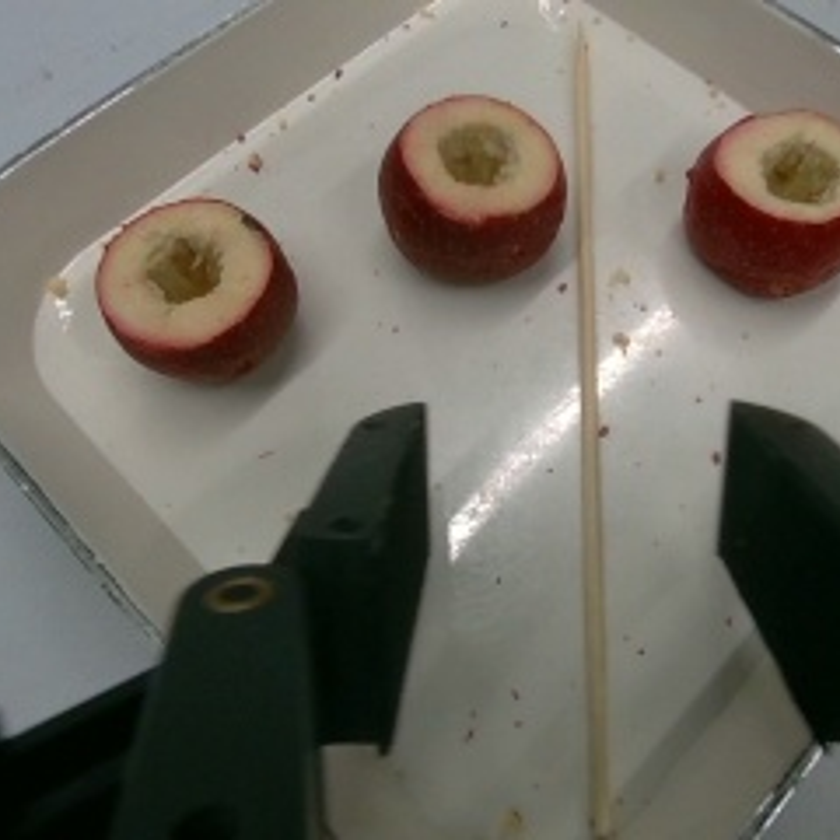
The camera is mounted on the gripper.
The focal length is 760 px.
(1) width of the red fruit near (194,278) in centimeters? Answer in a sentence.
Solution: It measures about 3.0 cm.
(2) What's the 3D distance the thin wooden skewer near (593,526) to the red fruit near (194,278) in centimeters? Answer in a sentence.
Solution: I'd say 7.5 cm.
